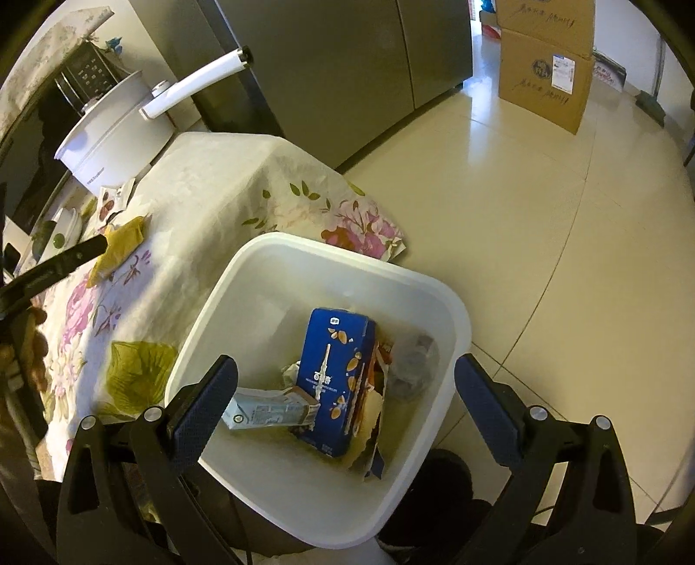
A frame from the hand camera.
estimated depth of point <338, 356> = 31.7 cm.
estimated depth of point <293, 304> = 33.2 cm.
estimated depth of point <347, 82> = 44.8 cm.
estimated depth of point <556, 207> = 46.7 cm.
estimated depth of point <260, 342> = 30.6 cm.
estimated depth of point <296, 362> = 38.9 cm.
